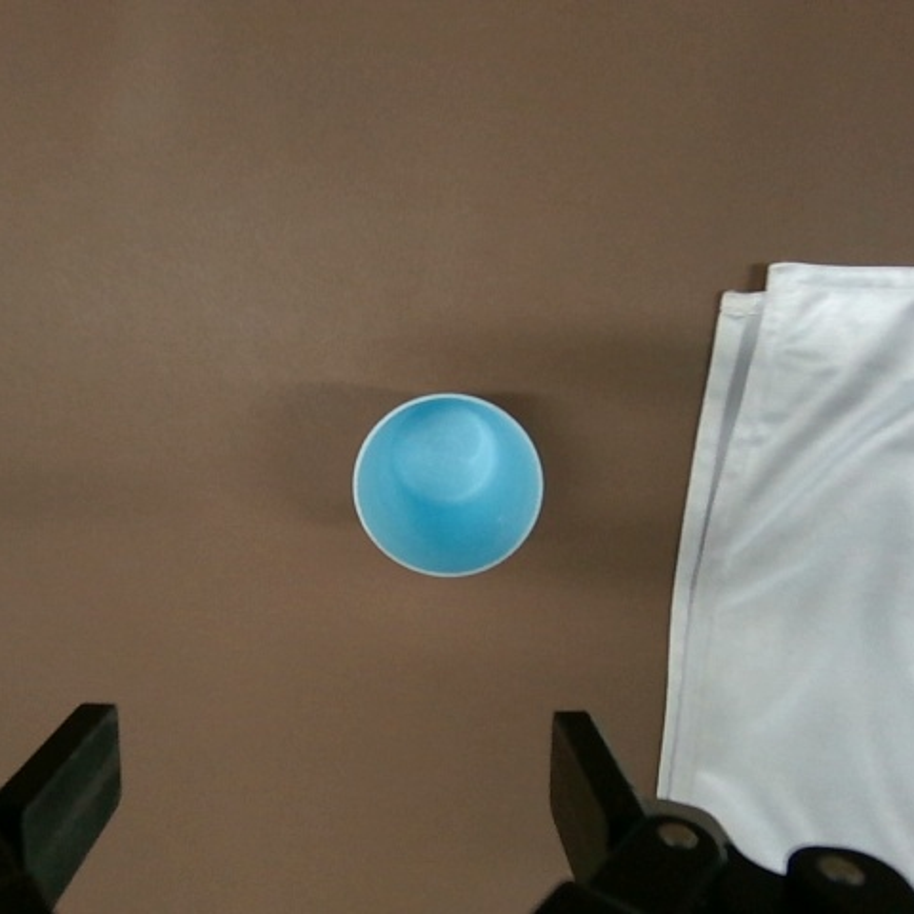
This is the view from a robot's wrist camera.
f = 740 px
In image terms, to be aligned with the gripper, the cloth @ (854, 570) must travel to the left.
The horizontal direction the cloth @ (854, 570) must move in the image to reach the blue cup @ (448, 484) is left.
